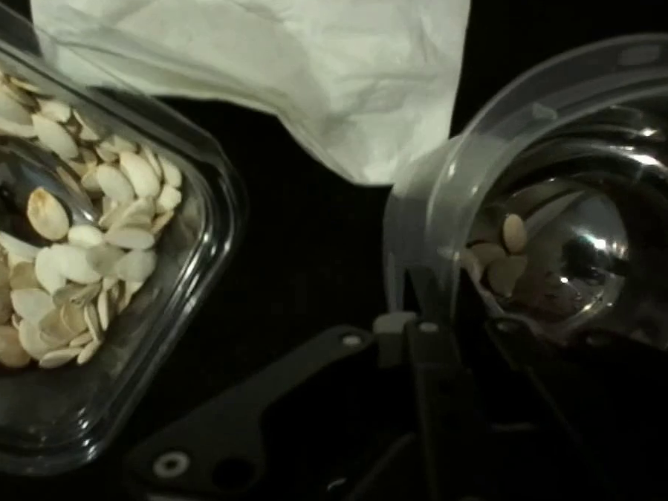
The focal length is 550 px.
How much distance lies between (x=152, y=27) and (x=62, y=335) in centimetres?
12.6

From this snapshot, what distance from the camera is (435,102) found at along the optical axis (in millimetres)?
245

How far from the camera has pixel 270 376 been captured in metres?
0.108

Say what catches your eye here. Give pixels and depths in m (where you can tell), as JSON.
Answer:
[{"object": "silver bowl", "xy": [586, 204]}, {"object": "creased paper napkin", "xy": [270, 49], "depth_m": 0.219}]

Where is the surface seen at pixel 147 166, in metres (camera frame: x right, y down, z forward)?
(-0.073, -0.033, 0.213)

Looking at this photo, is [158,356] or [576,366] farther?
[158,356]

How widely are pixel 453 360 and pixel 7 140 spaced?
17.3cm

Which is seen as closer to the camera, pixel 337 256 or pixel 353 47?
pixel 353 47

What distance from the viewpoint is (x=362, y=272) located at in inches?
10.79

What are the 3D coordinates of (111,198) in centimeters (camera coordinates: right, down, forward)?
(-8.9, -2.1, 21.8)

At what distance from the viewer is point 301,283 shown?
270 millimetres

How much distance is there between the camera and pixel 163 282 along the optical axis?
21.5 cm

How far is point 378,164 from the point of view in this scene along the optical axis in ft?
0.829

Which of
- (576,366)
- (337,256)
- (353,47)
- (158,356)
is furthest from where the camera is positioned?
(337,256)

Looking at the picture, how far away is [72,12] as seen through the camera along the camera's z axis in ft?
0.653

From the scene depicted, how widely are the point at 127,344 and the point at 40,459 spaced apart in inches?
1.93

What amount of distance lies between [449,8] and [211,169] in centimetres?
13.0

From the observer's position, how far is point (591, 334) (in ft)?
0.411
